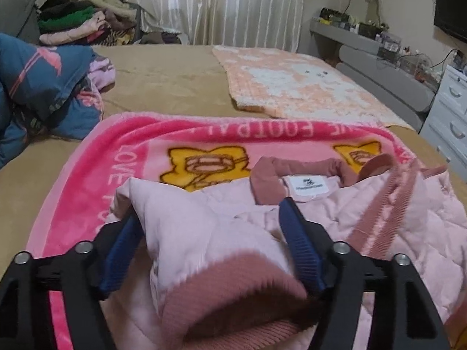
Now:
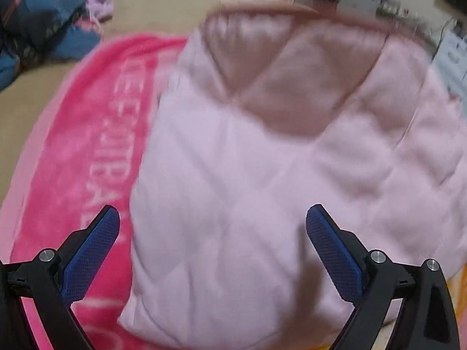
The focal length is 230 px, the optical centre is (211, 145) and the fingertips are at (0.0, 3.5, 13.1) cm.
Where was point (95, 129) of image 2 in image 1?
[91, 222]
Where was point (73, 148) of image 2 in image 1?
[73, 236]
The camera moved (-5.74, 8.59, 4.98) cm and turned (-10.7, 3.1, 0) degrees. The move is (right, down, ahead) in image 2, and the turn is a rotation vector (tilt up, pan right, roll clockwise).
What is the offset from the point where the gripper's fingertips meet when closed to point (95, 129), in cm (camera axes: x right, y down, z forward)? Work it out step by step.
Same point in image 1: (91, 222)
Lens distortion: too large to triangulate
Depth ≈ 29.2 cm
Right of the camera ≈ -16.2 cm
Down from the camera ≈ -2.2 cm
From the fingertips = (right, down, depth) - fingertips = (-16.2, -2.2, 29.2) - (0.0, 3.5, 13.1) = (-16.2, -5.7, 16.1) cm
Between the fingers? no
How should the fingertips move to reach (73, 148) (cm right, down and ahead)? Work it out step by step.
Same point in image 1: (73, 236)
Lens distortion: too large to triangulate
Depth ≈ 26.7 cm
Right of the camera ≈ -18.4 cm
Down from the camera ≈ 0.4 cm
From the fingertips = (right, down, depth) - fingertips = (-18.4, 0.4, 26.7) - (0.0, 3.5, 13.1) = (-18.4, -3.1, 13.6) cm
Between the fingers? no
